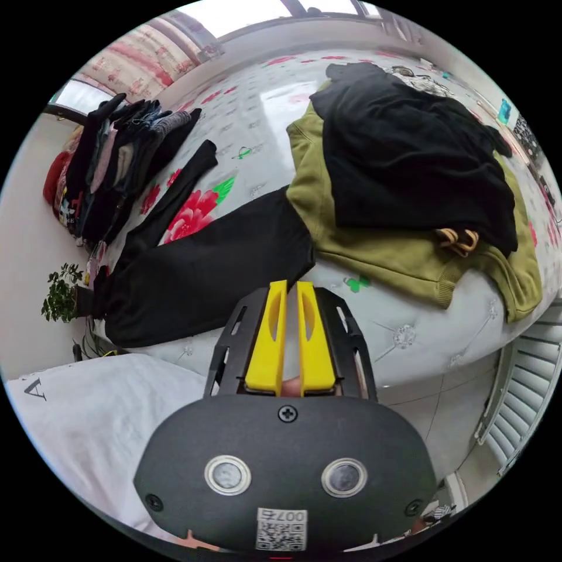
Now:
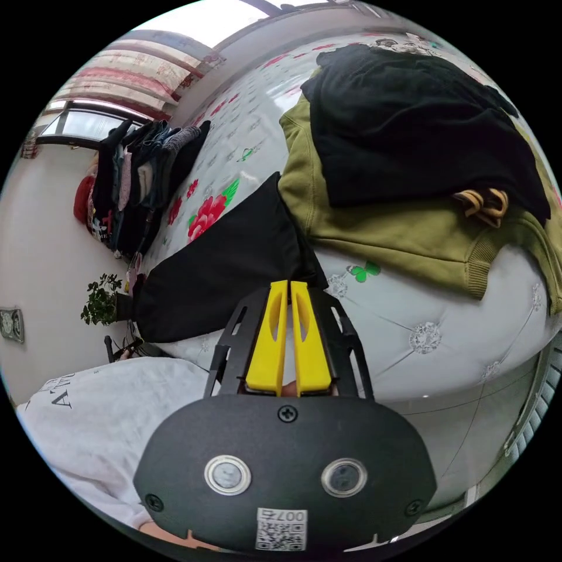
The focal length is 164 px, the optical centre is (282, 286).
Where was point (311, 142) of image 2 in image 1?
[322, 160]
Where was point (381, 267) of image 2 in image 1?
[371, 281]
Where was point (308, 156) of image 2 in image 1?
[319, 173]
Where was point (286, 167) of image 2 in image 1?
[295, 179]
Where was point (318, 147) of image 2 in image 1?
[329, 167]
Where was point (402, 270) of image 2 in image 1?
[388, 284]
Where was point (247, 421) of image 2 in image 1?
on the gripper
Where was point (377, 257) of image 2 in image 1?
[370, 272]
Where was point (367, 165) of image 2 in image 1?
[371, 194]
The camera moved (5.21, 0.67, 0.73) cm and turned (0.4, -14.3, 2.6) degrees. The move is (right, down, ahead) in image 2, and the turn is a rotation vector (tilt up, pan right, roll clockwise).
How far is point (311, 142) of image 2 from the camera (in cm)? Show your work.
Same point in image 1: (322, 160)
Lens distortion: too large to triangulate
Depth ≈ 15.3 cm
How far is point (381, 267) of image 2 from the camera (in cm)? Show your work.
Same point in image 1: (371, 281)
Lens distortion: too large to triangulate
Depth ≈ 13.8 cm
